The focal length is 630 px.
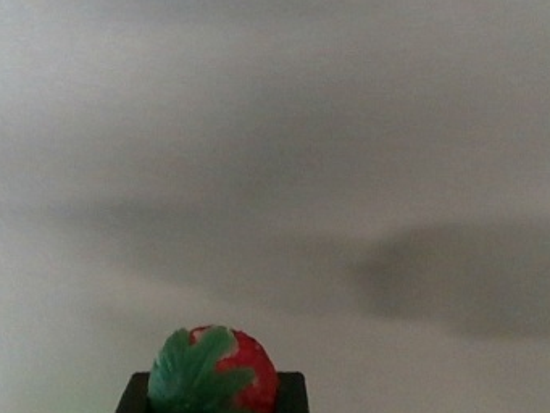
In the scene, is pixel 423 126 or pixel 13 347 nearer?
pixel 423 126

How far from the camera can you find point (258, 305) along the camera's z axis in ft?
0.761

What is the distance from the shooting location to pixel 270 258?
8.63 inches

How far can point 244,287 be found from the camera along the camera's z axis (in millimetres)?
230

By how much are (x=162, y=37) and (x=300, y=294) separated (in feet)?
0.324

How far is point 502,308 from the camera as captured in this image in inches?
7.69

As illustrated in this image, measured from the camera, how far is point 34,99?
0.746ft

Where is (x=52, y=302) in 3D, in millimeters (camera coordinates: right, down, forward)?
(-101, 43, 282)

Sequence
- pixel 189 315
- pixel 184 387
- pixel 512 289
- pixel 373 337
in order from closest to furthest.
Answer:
1. pixel 184 387
2. pixel 512 289
3. pixel 373 337
4. pixel 189 315

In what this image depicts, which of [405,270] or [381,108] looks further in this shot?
[405,270]

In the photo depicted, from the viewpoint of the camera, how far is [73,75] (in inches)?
8.46

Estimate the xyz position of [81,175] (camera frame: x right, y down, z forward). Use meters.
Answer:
(-0.074, -0.012, 0.237)

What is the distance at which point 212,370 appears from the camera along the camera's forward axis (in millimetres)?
139

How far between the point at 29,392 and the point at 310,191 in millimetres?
213

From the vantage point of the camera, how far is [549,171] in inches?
6.66

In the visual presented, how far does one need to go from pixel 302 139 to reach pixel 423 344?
0.081 metres

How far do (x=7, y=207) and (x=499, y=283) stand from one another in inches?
7.76

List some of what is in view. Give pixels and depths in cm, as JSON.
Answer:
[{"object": "strawberry", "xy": [213, 394], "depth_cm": 13.7}]
